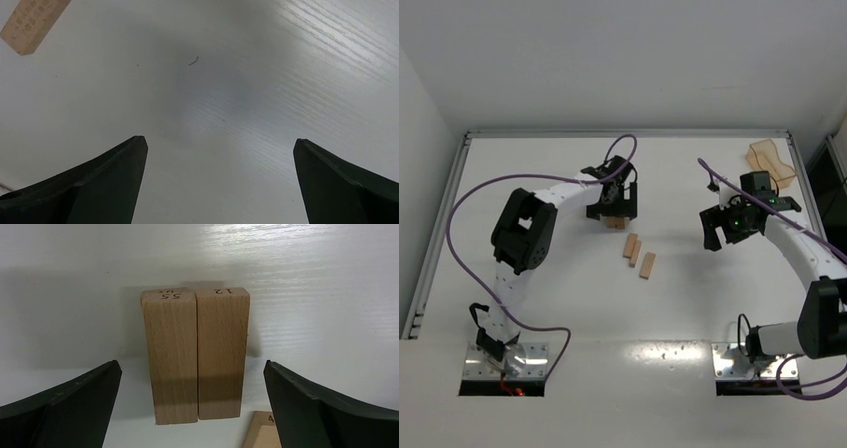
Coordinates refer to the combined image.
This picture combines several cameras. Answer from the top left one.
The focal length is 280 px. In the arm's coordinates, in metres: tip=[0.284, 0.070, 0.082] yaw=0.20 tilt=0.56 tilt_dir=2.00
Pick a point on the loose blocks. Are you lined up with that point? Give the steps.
Loose blocks: pixel (37, 10)
Where the gripper would land: (234, 95)
Offset right in the image ~ -0.159 m
Offset up in the image ~ 0.071 m
Image right, in the arm's axes = (cos(yaw), sin(yaw)) = (cos(0.20), sin(0.20)) = (0.980, 0.199)
Image up, in the arm's axes = (-sin(yaw), cos(yaw)) = (-0.199, 0.980)
Move = offset right * image right + offset up * image up = -0.159 * (0.980, 0.199) + 0.071 * (-0.199, 0.980) = (-0.170, 0.038) m
Goal = tip + move = (0.284, 0.070) + (-0.170, 0.038) = (0.114, 0.108) m
Length of the move = sqrt((-0.170)**2 + 0.038**2) = 0.174 m
Lined up (within 0.02 m)? 0.174 >= 0.02, so no
